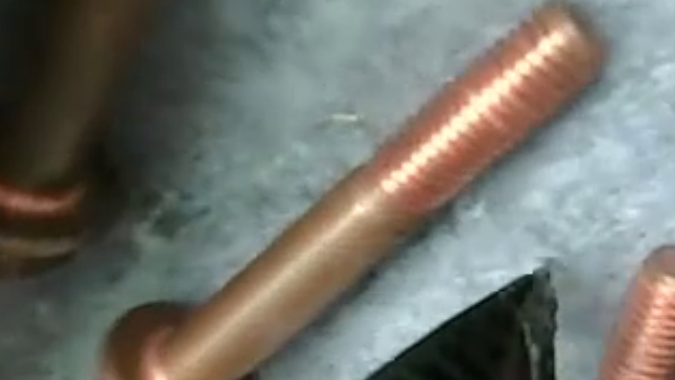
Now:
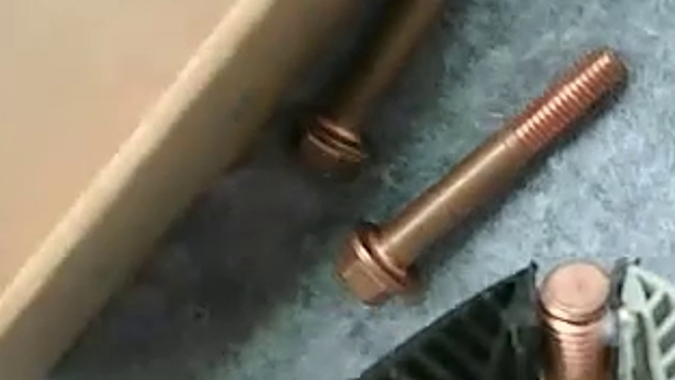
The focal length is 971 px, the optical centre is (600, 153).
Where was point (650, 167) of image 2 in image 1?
[644, 193]
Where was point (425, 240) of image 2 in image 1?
[238, 350]
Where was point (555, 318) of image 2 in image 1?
moved
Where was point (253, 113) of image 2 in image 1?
out of view
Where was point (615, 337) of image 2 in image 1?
moved
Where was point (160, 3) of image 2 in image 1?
out of view
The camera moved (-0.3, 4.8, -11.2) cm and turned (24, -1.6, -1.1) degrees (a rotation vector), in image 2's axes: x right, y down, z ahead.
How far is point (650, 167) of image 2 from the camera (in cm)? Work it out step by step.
Same point in image 1: (644, 193)
Lens distortion: small
With the camera's turn undone = (644, 193) rotated by (-24, 1.6, 1.1) degrees = (673, 636)
Parallax in y = 636 - 167 = 469 px
Pixels from centre = 636 - 153 = 483 px
Depth = (focal length * move down - pixels from centre * move ahead) / parallax = (971 * 4.8 - 483 * (-11.2)) / 469 = (4660.8 - (-5409.6)) / 469 = 10070.4 / 469 = 21.5 cm
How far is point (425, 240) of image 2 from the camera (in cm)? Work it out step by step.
Same point in image 1: (238, 350)
Lens distortion: small
With the camera's turn undone = (238, 350) rotated by (-24, 1.6, 1.1) degrees = (191, 830)
Parallax in y = 830 - 240 = 590 px
Pixels from centre = 830 - 153 = 677 px
Depth = (focal length * move down - pixels from centre * move ahead) / parallax = (971 * 4.8 - 677 * (-11.2)) / 590 = (4660.8 - (-7582.4)) / 590 = 12243.2 / 590 = 20.8 cm
